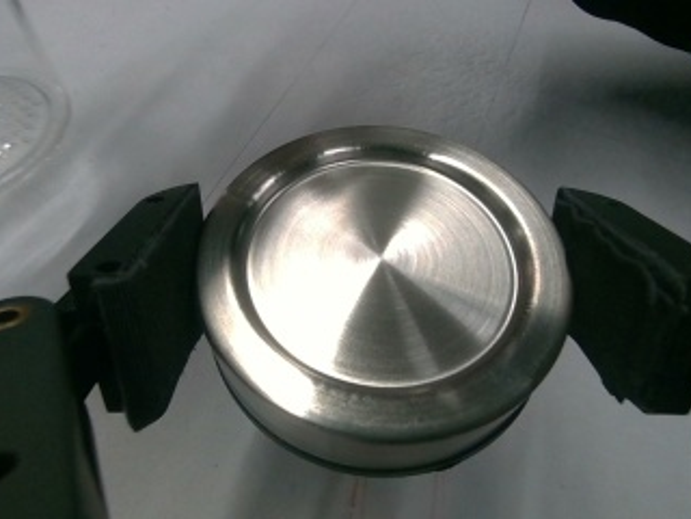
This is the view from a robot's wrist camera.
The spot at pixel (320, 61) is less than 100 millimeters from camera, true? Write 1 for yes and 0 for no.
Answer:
0
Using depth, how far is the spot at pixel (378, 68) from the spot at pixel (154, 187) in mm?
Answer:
125 millimeters
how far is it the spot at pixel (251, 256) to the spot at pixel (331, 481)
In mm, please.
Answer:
79 millimeters
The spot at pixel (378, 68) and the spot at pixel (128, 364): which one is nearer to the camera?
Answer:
the spot at pixel (128, 364)
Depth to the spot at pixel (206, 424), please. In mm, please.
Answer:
140 millimeters
